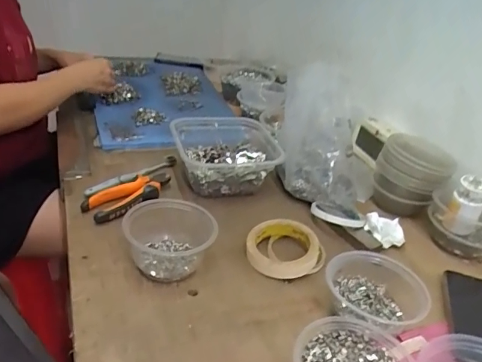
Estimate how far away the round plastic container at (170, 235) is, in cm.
56.7
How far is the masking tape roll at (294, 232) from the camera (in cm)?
59.9
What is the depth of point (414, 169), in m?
0.69
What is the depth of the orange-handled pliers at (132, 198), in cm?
66.4
